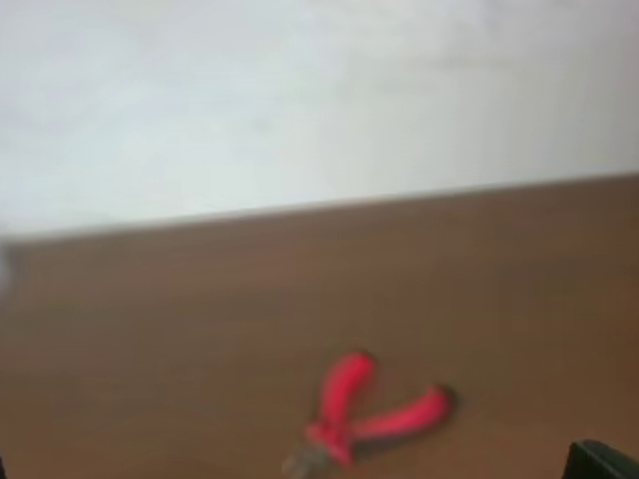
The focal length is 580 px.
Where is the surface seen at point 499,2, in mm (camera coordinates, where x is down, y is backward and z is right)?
(-217, -551, 164)

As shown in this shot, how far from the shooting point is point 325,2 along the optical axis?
551 mm

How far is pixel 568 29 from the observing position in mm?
561

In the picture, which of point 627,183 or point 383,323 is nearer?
point 383,323

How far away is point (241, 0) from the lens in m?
0.550

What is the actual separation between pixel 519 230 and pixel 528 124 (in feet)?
0.420

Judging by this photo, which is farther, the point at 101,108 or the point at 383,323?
the point at 101,108

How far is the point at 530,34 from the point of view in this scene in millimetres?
562

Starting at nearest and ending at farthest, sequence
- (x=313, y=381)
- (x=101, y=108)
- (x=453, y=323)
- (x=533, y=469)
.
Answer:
(x=533, y=469)
(x=313, y=381)
(x=453, y=323)
(x=101, y=108)

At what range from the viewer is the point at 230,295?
49.1 centimetres

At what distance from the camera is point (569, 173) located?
62.3cm

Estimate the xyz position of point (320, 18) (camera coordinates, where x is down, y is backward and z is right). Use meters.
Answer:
(-0.208, -0.557, 0.000)

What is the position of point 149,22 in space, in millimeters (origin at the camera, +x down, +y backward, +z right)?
(-211, -559, -165)

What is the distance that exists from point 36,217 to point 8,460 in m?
0.373

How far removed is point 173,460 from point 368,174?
0.379 m

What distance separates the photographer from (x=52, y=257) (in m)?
0.601

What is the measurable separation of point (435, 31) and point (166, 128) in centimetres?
28.4

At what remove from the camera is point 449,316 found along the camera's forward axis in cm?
43.1

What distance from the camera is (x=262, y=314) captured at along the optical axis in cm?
46.0

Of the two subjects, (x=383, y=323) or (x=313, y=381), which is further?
(x=383, y=323)

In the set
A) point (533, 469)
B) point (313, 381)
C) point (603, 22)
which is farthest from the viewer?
point (603, 22)

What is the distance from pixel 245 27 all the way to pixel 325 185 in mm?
180

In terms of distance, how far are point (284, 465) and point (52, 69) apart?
0.469m
